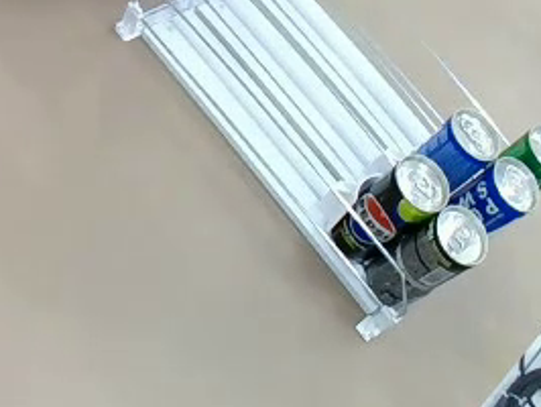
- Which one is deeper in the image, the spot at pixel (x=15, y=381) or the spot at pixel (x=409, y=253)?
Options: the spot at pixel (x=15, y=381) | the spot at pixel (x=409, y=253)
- the spot at pixel (x=409, y=253)
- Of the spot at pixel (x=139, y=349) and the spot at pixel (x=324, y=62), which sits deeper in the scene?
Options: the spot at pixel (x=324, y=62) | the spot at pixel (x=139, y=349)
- the spot at pixel (x=324, y=62)
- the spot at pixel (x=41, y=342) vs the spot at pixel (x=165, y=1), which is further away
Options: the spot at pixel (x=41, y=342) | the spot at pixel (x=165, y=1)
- the spot at pixel (x=165, y=1)
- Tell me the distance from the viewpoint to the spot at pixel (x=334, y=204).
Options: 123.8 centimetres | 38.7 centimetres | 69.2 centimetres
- 69.2 centimetres
